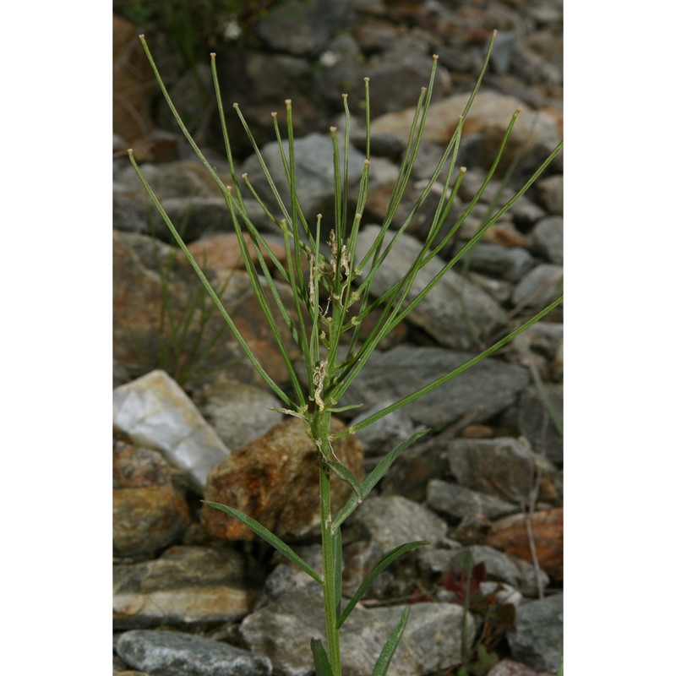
[request] Need the orange-brown rock at (x=277, y=483)'s length. (Unit: mm) Roughly is fine. Return JSON.
[reply] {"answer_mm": 77}
[request] Could you tell me how long the lance-shaped leaf at (x=268, y=538) is in the real world, in mm? Roughly is fine. Return JSON.
[reply] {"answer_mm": 45}
[request] I want the one farther from the camera, the lance-shaped leaf at (x=268, y=538) or the orange-brown rock at (x=277, y=483). Return JSON.
[reply] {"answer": "orange-brown rock"}
